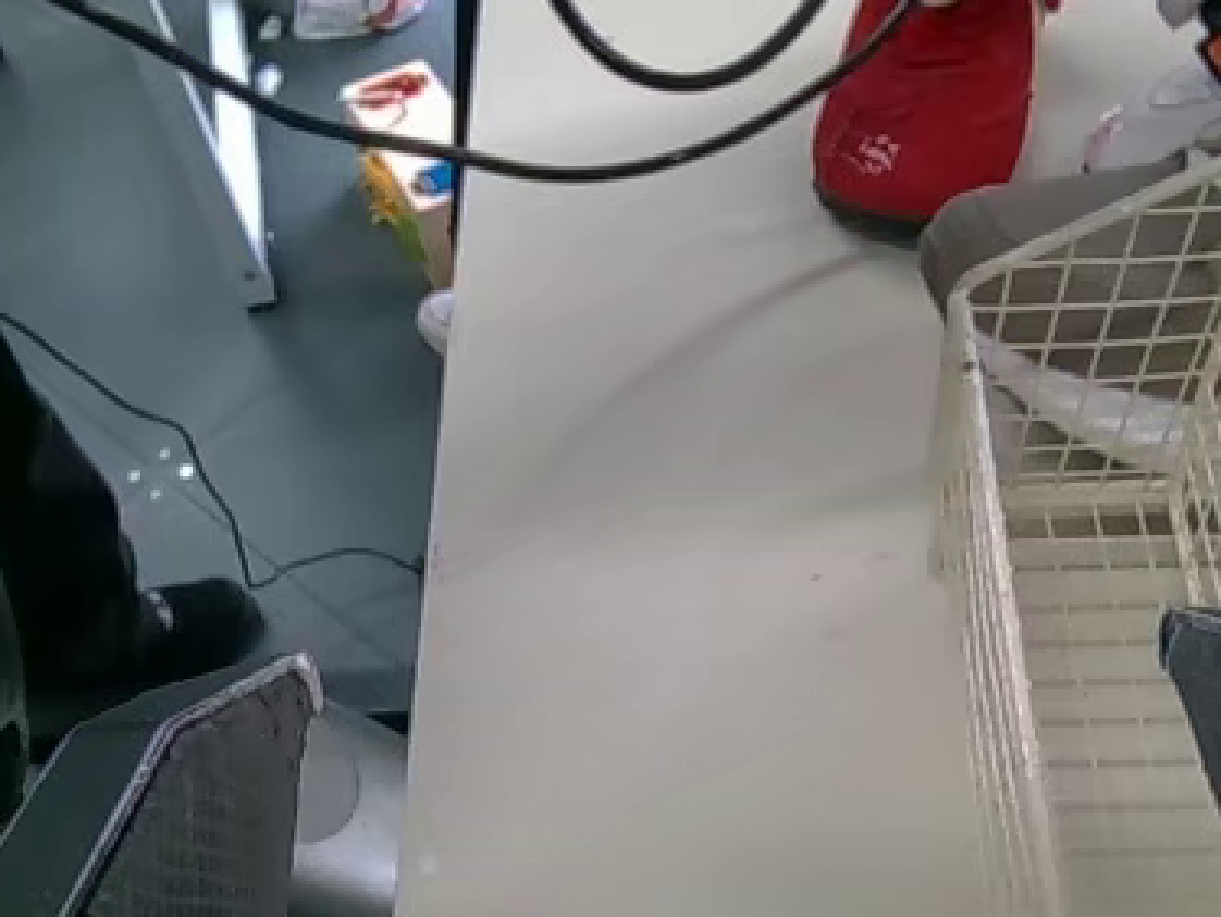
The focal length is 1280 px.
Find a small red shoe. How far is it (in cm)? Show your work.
Position in the image: (925, 128)
Edges: (854, 21), (1034, 81)
Size in the image = √((1034 − 854)² + (81 − 21)²) = 190 px
True size ≈ 6.9 cm
Depth = focal length × true size ÷ size in the image = 1280 × 6.9 ÷ 190 = 46.5 cm
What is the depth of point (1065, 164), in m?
0.47
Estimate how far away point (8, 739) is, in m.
0.30
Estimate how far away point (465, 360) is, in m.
0.45
